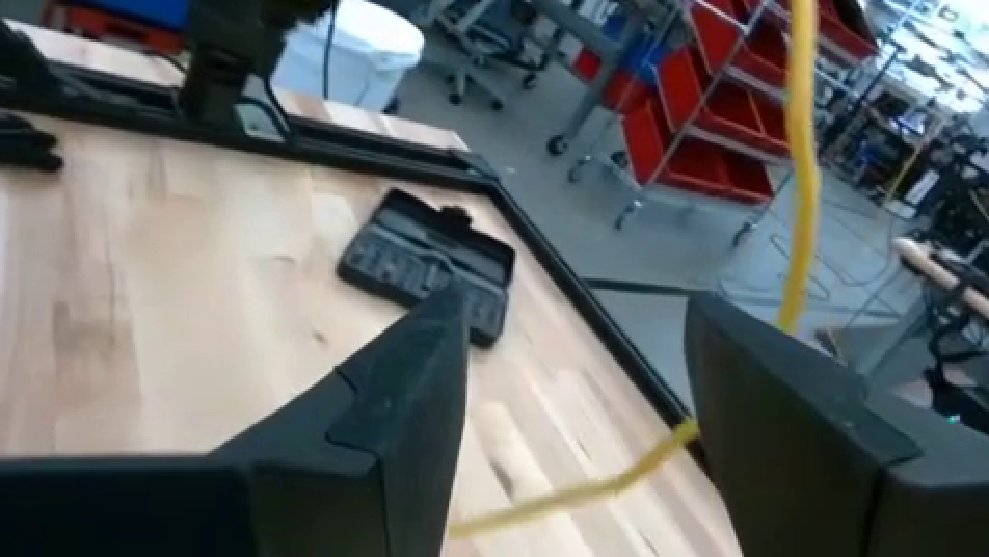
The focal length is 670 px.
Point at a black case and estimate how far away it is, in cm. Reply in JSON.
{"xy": [416, 250], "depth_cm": 64.9}
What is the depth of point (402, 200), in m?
0.728
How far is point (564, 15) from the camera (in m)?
3.766
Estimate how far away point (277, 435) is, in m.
0.061
